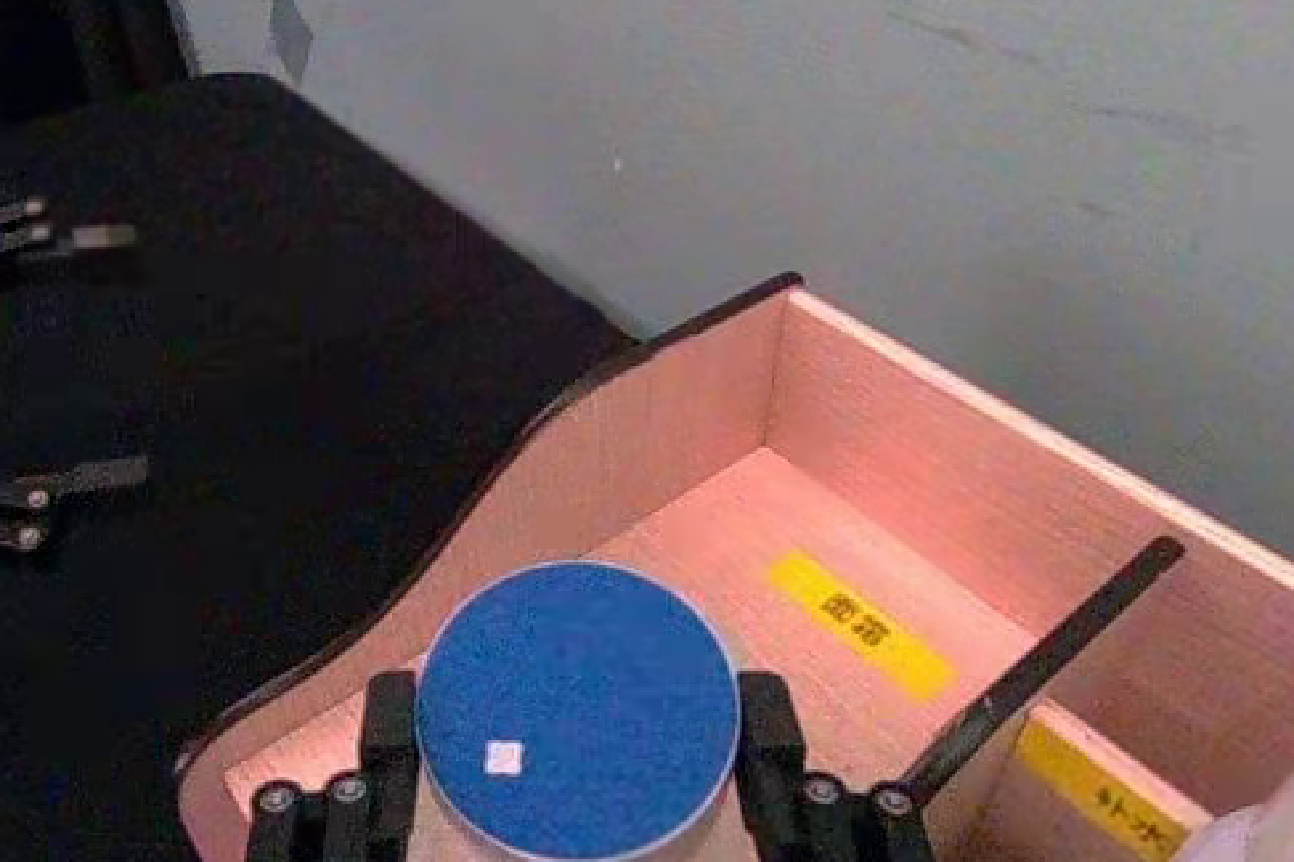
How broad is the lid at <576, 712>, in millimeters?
45 millimeters
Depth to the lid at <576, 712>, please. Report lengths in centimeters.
14.9 centimeters
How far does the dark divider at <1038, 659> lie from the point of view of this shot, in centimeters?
18.8 centimeters
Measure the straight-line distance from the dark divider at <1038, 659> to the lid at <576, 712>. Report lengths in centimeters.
9.4 centimeters
